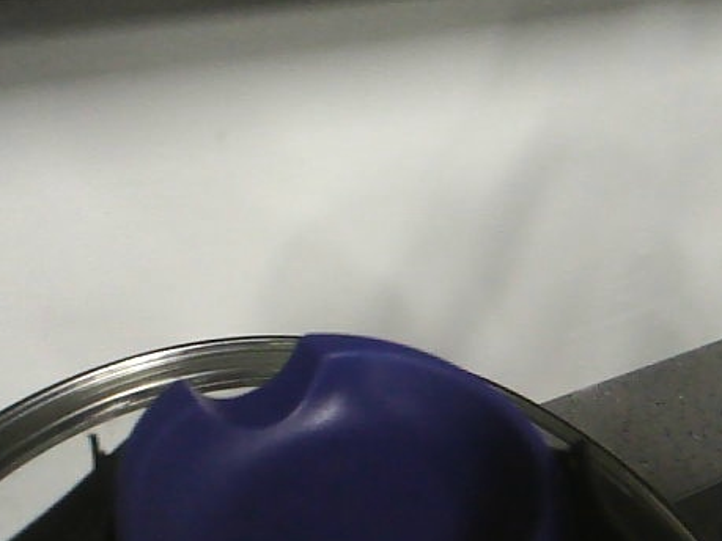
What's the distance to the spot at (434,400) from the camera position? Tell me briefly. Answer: Looks like 12.1 cm.
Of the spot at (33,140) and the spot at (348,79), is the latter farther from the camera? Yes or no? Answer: yes
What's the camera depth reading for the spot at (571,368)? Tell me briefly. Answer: Somewhere near 51.7 cm.
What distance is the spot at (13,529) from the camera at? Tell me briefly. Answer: Approximately 7.4 cm.
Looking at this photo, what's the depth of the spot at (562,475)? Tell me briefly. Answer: It's 11.0 cm away.
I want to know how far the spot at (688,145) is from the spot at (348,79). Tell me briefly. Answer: About 23.2 cm apart.
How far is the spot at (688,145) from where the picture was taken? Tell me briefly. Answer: Somewhere near 46.0 cm.
